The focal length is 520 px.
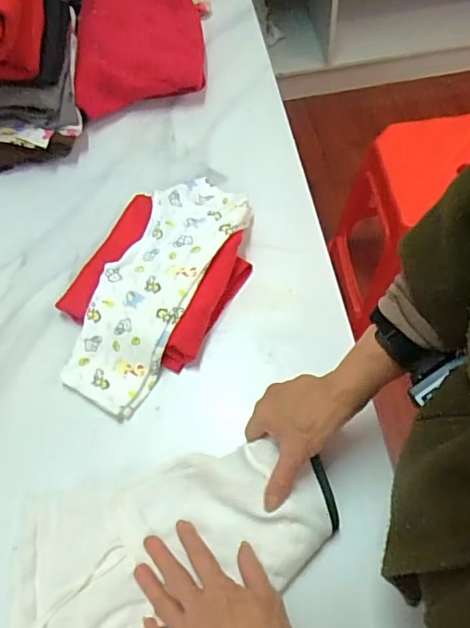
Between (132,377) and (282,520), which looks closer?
(282,520)

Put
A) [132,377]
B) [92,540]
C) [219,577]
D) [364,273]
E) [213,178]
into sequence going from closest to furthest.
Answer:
1. [219,577]
2. [92,540]
3. [132,377]
4. [213,178]
5. [364,273]

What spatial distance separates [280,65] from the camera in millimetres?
1630

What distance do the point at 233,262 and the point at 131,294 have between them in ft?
0.39

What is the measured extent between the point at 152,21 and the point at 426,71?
1234mm

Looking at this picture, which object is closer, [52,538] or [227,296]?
[52,538]

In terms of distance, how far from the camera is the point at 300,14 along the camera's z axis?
62.50 inches

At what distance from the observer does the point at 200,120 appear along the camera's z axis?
74.4cm

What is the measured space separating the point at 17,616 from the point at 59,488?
112 millimetres

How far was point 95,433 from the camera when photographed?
0.55m

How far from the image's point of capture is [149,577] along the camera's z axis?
0.47 m

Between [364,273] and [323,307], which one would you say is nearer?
[323,307]

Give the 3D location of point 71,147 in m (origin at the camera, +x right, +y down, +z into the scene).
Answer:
(-0.225, -0.230, 0.730)

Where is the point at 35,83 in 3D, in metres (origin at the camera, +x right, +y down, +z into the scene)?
(-0.259, -0.301, 0.691)

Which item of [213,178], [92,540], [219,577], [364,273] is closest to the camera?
[219,577]

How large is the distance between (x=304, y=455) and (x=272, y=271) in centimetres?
24.2

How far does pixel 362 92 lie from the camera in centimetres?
169.8

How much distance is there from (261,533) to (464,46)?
1702 millimetres

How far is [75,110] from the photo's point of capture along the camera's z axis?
0.72 metres

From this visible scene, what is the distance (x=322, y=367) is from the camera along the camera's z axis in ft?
1.88

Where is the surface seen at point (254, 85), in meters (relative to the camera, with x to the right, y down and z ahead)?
(0.030, -0.347, 0.794)

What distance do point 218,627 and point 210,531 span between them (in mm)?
100

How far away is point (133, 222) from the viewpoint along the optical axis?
0.64 m
